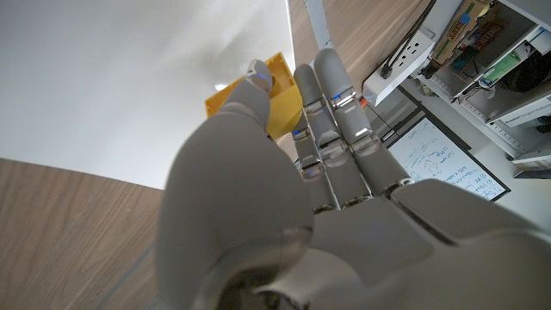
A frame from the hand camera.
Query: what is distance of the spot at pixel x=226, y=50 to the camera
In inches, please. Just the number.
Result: 6.2
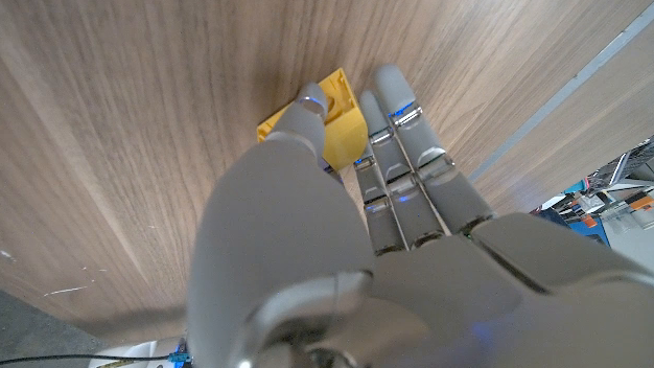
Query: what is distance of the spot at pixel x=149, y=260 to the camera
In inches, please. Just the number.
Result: 9.5
